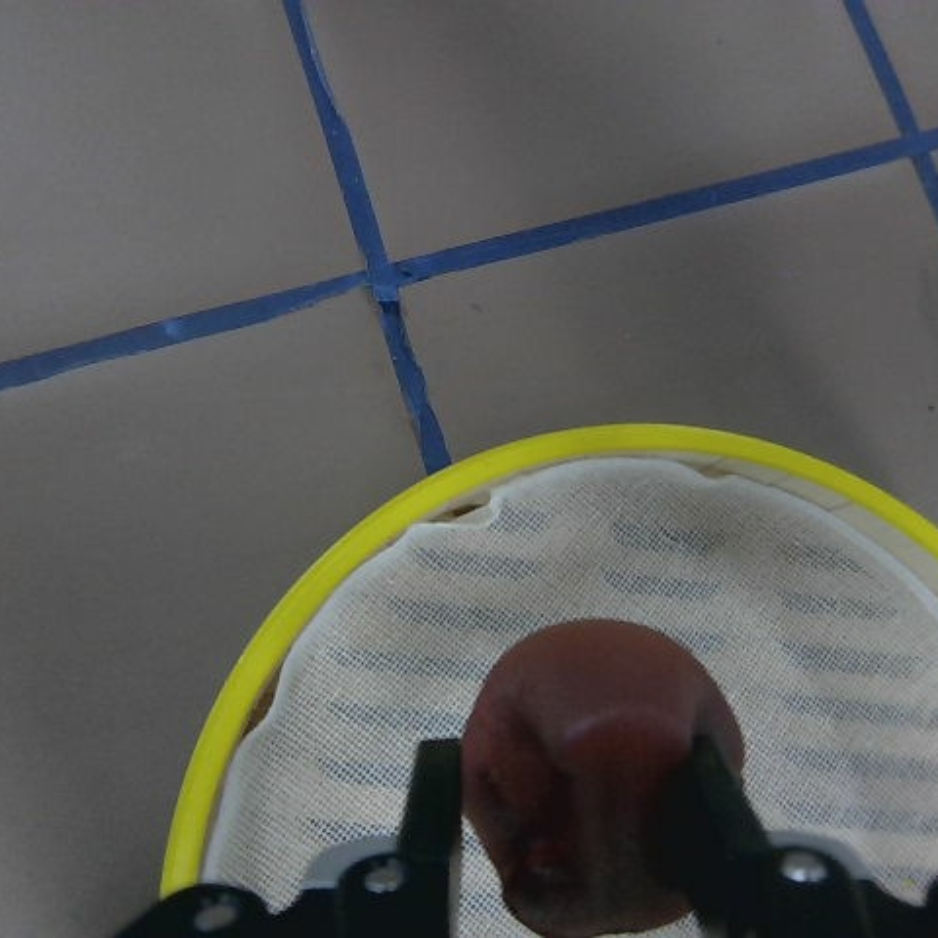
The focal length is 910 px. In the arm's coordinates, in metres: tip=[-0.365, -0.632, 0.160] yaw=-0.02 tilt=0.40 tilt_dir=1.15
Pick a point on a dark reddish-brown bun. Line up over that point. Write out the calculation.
Dark reddish-brown bun: pixel (600, 782)
Where the gripper would land: (566, 797)
Offset right in the image ≈ 0.002 m
Offset up in the image ≈ 0.004 m
Image right, in the arm's axes = (cos(yaw), sin(yaw)) = (cos(-0.02), sin(-0.02)) = (1.000, -0.020)
Image up, in the arm's axes = (-sin(yaw), cos(yaw)) = (0.020, 1.000)
Move = offset right · image right + offset up · image up = 0.002 · (1.000, -0.020) + 0.004 · (0.020, 1.000) = (0.002, 0.004) m
Target = tip + move = (-0.365, -0.632) + (0.002, 0.004) = (-0.363, -0.628) m
Distance to move = √(0.002² + 0.004²) = 0.004 m
Lined up to begin with (within 0.02 m)? 0.004 < 0.02, so yes
